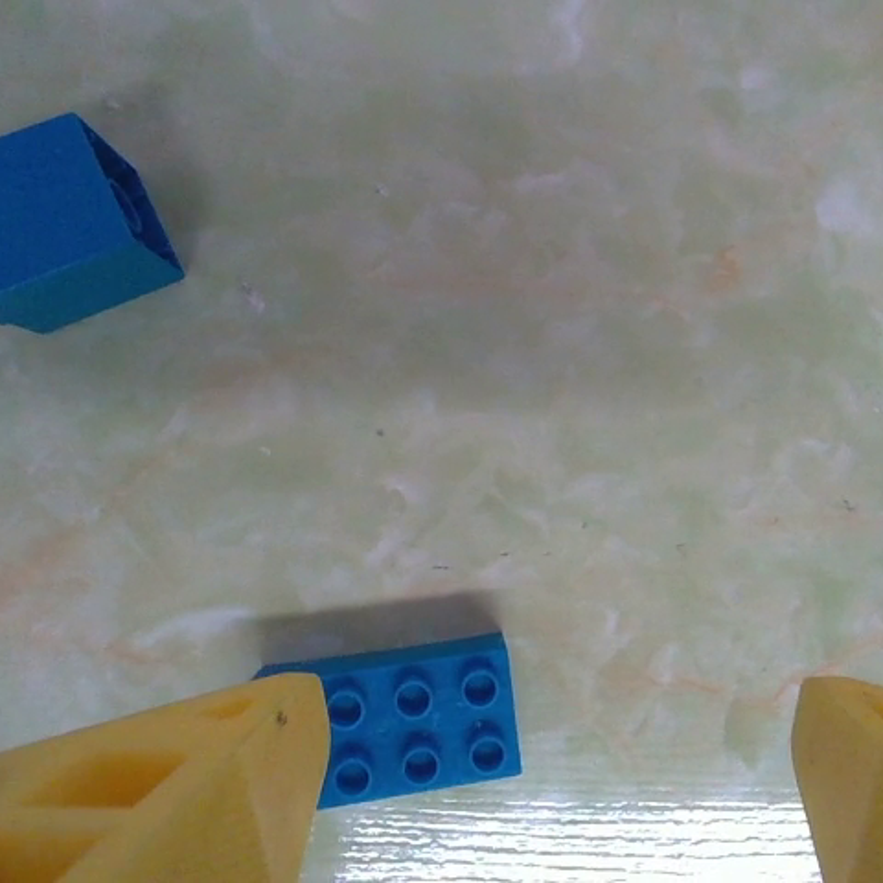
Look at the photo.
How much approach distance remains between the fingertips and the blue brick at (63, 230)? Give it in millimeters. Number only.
88
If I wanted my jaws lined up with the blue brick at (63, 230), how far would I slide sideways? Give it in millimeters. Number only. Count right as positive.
-110
